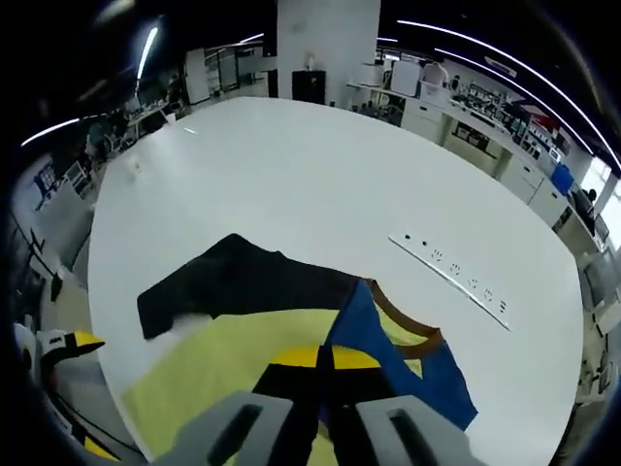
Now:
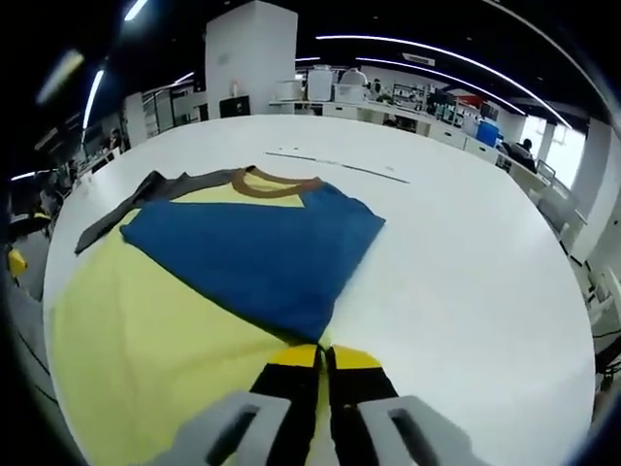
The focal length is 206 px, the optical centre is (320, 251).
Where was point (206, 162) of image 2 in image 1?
[312, 229]
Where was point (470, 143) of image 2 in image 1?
[545, 185]
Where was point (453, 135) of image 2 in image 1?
[531, 172]
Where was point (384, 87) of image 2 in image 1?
[461, 85]
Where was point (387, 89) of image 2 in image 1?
[463, 87]
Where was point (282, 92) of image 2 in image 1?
[363, 76]
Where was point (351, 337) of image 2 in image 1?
out of view
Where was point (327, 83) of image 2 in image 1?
[413, 78]
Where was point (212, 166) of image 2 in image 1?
[325, 248]
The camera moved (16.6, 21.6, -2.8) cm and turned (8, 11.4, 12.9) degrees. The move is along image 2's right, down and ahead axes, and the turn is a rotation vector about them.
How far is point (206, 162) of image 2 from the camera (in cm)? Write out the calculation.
Match in image 1: (312, 229)
Lens distortion: too large to triangulate
Depth ≈ 36.8 cm
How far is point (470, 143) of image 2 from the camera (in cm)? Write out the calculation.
Match in image 1: (545, 185)
Lens distortion: too large to triangulate
Depth ≈ 147.6 cm
